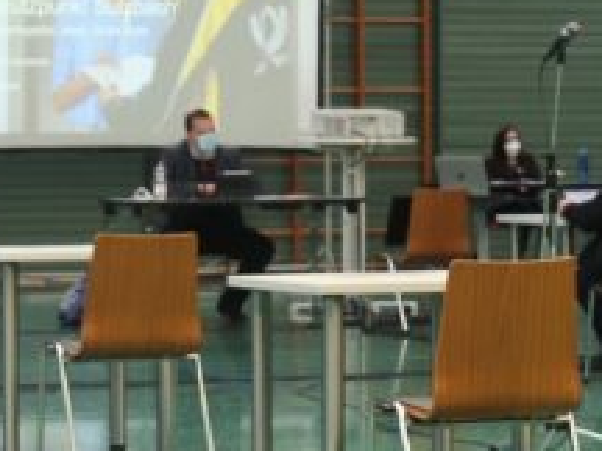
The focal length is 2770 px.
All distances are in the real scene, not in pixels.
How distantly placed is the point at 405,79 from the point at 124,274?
35.7 feet

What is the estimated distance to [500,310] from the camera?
6.51 m

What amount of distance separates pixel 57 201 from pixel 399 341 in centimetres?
511

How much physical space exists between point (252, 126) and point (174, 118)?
51 cm

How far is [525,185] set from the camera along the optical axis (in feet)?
48.7

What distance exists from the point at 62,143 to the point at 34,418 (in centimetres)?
727

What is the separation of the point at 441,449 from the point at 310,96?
10.7 m

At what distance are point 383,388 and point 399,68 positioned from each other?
817cm

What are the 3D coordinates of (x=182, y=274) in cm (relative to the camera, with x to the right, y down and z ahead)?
(-36, 15, 853)

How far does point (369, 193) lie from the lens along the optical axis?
19.0 m

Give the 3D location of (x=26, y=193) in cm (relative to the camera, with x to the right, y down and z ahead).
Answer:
(-181, -21, 1834)

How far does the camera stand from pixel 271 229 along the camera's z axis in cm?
1860

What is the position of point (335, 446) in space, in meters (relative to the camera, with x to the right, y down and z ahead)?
(0.08, 0.53, 6.66)

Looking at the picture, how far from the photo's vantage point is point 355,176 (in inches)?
586

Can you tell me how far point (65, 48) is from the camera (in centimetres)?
1736

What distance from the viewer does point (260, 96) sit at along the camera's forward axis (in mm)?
17658

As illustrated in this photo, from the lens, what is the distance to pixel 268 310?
6970 millimetres

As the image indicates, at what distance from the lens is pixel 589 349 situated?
13361 millimetres
